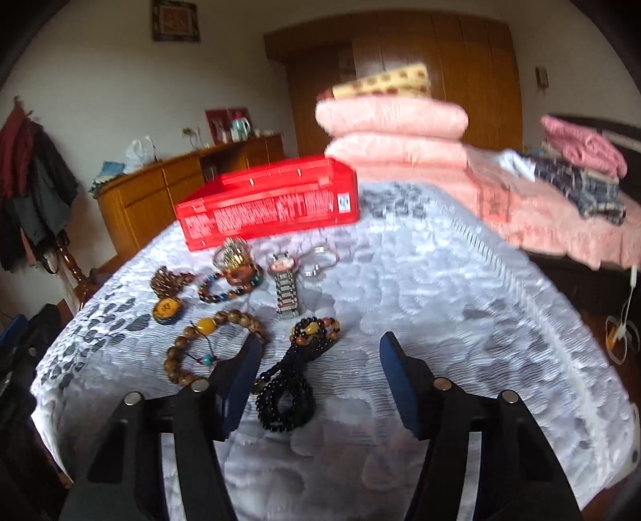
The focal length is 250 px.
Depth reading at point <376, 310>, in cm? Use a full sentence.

The distance from the camera to point <376, 310> is 17.8 cm.

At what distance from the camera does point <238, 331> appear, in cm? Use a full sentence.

The camera is separated from point <238, 331> by 17.5 cm.

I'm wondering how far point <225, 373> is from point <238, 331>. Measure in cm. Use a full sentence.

The estimated distance from point <225, 373> to point <238, 331> is 10.0 cm.

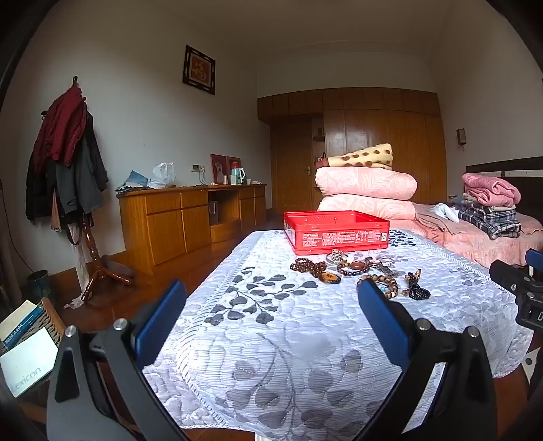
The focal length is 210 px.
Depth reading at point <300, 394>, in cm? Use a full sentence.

The distance from the camera to point <300, 394> is 13.3 cm.

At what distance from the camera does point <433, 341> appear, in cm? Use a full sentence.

The camera is separated from point <433, 341> by 4.9 cm.

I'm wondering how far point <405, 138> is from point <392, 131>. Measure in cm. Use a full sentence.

The estimated distance from point <405, 138> to point <392, 131> is 26.6 cm.

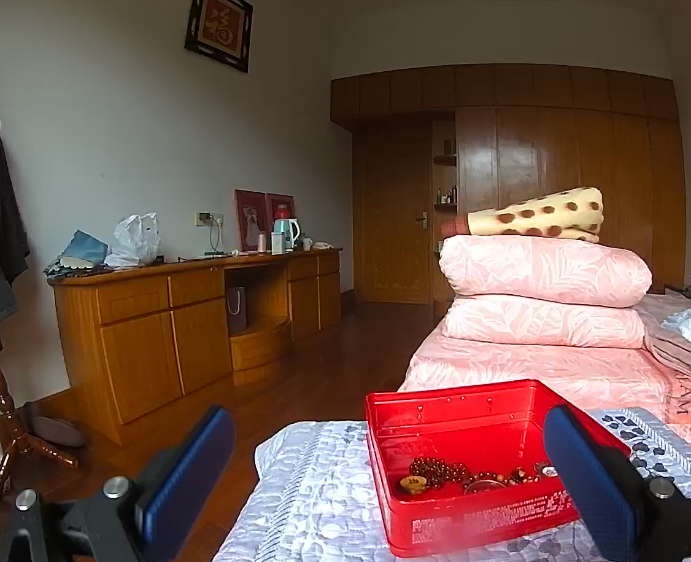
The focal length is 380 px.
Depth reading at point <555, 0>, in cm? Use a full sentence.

The distance from the camera to point <555, 0> is 275.0 cm.

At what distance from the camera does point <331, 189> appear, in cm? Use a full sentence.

The camera is separated from point <331, 189> by 400.9 cm.

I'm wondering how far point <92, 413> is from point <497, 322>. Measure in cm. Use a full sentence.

The estimated distance from point <92, 413> to point <497, 322> is 171.2 cm.

